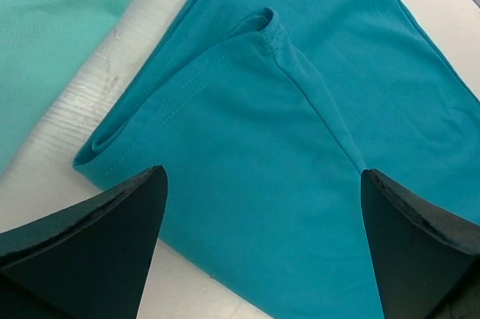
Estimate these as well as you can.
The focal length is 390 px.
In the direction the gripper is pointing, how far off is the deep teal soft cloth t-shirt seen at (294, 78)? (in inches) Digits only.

5.0

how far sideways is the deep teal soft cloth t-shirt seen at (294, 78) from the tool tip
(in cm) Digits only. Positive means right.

1.5

